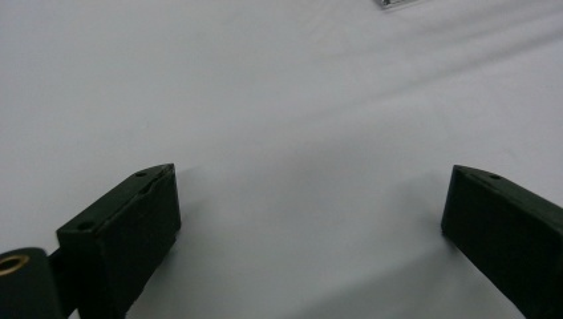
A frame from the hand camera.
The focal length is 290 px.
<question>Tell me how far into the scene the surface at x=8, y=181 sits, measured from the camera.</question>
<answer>11.1 centimeters.</answer>
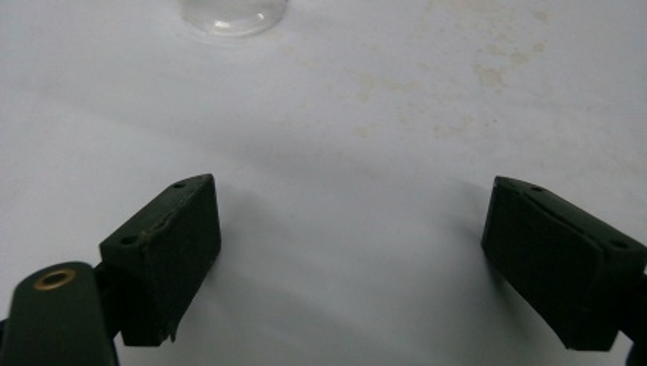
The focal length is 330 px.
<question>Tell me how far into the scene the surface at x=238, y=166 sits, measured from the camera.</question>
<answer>11.4 centimeters.</answer>
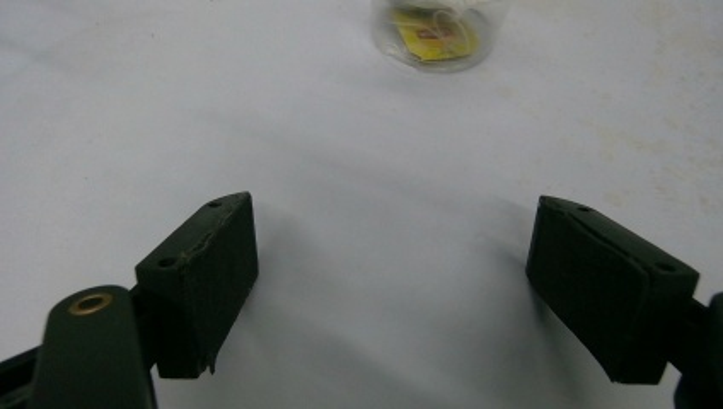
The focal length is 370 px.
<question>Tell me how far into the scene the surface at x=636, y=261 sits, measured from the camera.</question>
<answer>6.3 centimeters.</answer>
